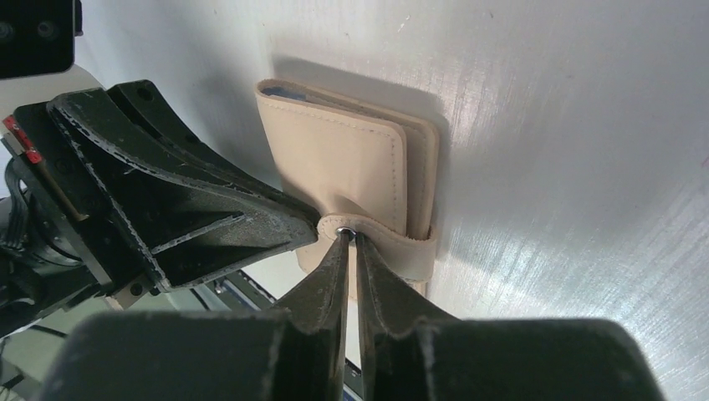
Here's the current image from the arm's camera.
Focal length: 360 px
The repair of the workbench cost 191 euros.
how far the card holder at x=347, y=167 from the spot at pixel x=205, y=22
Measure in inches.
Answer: About 3.7 in.
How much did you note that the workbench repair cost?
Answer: 191 euros.
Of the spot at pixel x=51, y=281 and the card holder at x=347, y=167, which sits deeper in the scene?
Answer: The spot at pixel x=51, y=281.
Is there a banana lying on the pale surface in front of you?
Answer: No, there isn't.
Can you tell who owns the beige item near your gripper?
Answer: No, I can't tell from the photo.
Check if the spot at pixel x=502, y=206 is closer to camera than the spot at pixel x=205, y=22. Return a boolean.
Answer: True
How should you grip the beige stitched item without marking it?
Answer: Gently, with light, even pressure.
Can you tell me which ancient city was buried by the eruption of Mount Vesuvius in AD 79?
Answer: Pompeii was buried by that eruption, along with nearby towns such as Herculaneum.
